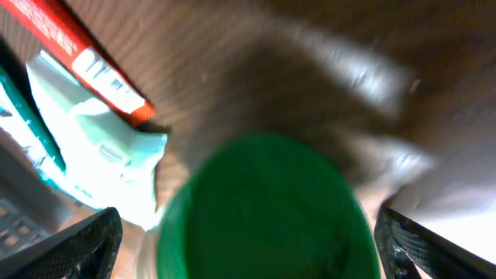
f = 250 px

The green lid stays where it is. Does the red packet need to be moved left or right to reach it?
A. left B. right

B

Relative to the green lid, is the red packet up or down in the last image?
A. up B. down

A

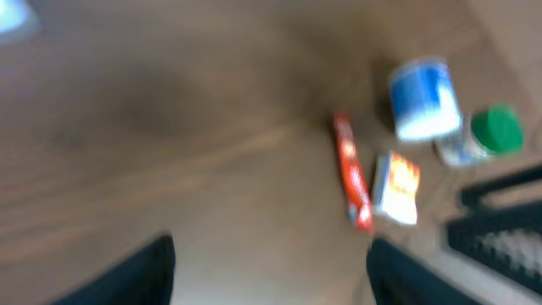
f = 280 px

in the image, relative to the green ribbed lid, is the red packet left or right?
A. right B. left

B

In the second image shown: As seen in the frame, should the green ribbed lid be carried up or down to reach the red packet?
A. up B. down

B

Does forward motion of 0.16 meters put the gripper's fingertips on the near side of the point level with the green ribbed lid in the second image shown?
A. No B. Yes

B

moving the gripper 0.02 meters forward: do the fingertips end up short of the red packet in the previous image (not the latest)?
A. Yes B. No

A

